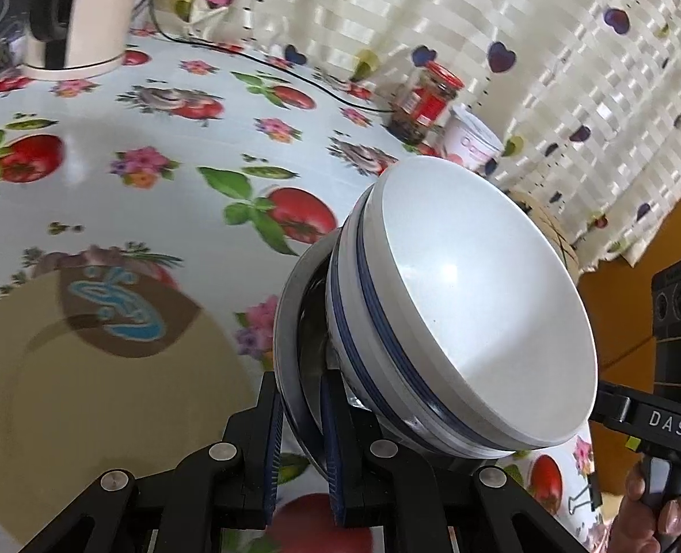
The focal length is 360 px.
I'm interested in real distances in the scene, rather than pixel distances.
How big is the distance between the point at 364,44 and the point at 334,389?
0.598m

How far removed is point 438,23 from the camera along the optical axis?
0.465 meters

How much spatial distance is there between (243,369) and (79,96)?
336mm

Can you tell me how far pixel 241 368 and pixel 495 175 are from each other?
0.772 metres

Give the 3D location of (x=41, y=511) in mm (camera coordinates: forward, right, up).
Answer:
(83, -123, -100)

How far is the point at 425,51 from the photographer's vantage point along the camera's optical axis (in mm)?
497

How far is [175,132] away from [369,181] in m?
0.213

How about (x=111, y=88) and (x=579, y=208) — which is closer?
(x=111, y=88)

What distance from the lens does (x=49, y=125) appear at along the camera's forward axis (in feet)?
0.721

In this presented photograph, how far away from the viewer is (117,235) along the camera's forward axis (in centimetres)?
20.1

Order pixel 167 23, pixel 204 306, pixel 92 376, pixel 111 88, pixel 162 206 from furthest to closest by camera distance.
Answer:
1. pixel 167 23
2. pixel 111 88
3. pixel 162 206
4. pixel 204 306
5. pixel 92 376

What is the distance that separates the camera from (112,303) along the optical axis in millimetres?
148

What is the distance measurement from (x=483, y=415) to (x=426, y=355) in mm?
23

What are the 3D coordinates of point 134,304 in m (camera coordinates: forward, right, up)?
(0.153, -0.101, -0.013)

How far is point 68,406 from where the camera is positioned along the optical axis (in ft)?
0.382

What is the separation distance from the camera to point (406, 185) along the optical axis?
0.126 metres

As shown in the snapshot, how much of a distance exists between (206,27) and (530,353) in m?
0.620

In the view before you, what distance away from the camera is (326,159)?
37.5 centimetres

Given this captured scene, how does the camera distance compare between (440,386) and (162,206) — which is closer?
(440,386)

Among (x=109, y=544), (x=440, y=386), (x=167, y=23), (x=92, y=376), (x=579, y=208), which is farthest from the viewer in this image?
(x=579, y=208)

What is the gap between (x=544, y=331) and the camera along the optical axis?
141mm

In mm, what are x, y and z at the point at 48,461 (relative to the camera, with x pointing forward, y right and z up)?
(98, -124, -80)

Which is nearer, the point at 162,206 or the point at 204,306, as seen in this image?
the point at 204,306
